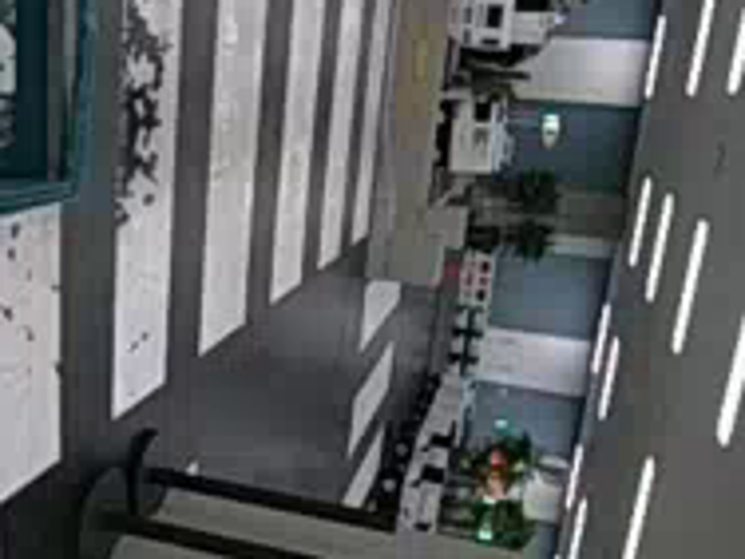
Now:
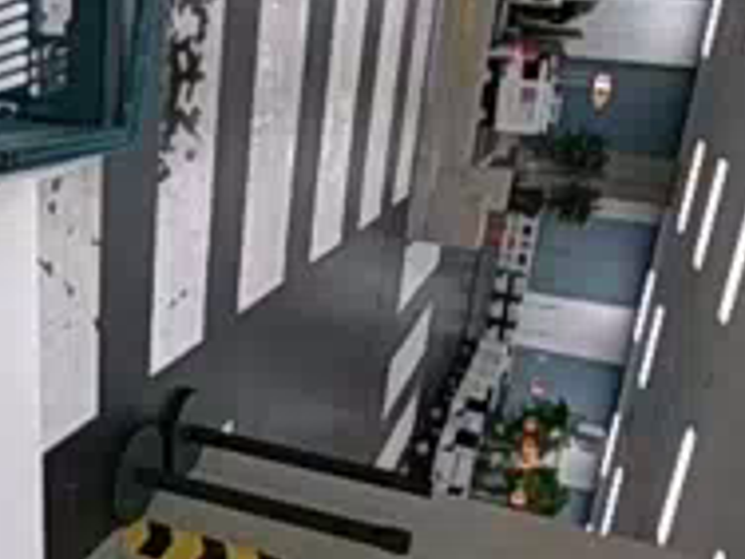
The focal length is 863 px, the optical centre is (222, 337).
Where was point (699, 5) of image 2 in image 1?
[640, 48]
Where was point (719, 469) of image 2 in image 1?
[679, 498]
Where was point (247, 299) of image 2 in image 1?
[209, 340]
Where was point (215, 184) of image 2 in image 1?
[175, 227]
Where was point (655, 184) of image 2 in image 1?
[607, 219]
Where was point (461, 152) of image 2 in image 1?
[417, 192]
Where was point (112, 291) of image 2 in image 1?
[73, 336]
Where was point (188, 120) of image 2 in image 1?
[145, 166]
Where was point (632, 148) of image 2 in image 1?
[583, 185]
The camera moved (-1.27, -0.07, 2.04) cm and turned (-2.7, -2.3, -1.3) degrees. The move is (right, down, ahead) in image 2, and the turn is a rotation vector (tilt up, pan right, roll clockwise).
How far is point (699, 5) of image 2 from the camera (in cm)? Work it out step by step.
Match in image 1: (640, 48)
Lens distortion: small
Without the rotation = (640, 48) rotated by (2.7, 2.3, 1.3) degrees = (699, 6)
Shift in y = 6 - 5 = 1 px, too small to triangulate
Estimated depth ~ 1270.5 cm
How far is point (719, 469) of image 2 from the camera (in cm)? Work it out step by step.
Match in image 1: (679, 498)
Lens distortion: small
Without the rotation = (679, 498) rotated by (2.7, 2.3, 1.3) degrees = (717, 470)
Shift in x = 717 - 719 = -2 px, too small to triangulate
Estimated depth ~ 684.0 cm
